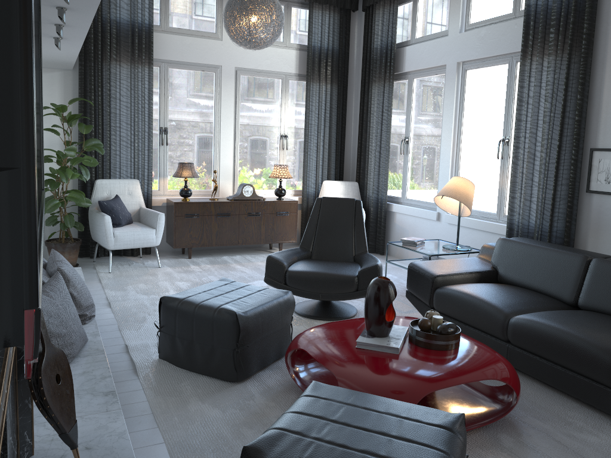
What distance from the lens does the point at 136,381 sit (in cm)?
269

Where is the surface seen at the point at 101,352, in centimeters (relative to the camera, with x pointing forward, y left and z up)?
(265, 102, -73)

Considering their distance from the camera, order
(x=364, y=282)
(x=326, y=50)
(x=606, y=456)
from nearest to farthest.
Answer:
(x=606, y=456) → (x=364, y=282) → (x=326, y=50)

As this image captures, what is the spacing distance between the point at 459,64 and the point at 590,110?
1545 mm

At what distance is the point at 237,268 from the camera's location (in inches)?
205

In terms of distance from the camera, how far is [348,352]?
239cm

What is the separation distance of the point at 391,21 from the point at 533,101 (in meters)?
2.29

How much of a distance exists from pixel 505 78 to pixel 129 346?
12.3 feet

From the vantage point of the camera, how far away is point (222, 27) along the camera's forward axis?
5877 mm

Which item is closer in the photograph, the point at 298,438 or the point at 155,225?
the point at 298,438

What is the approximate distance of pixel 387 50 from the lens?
5999 millimetres

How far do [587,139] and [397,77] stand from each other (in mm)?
2558

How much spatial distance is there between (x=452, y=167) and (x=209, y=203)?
251 cm

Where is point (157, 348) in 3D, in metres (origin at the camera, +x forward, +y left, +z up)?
(3.10, 0.87, -0.83)

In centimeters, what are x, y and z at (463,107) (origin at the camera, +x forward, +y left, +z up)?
(510, -152, 97)

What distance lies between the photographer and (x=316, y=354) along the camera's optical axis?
2.42 m

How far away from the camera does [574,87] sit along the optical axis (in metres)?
3.92

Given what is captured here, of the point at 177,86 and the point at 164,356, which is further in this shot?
the point at 177,86

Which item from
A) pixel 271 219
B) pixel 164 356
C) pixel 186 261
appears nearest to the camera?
pixel 164 356

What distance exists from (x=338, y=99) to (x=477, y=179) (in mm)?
2195

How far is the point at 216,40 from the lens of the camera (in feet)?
19.3

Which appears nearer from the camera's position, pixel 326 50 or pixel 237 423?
pixel 237 423

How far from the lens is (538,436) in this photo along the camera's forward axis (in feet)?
7.44
